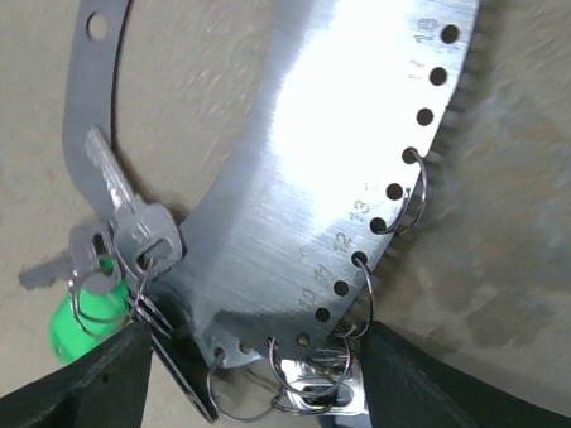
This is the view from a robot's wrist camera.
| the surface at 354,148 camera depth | 14.4 cm. |
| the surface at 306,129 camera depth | 14.8 cm. |
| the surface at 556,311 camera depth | 13.7 cm. |
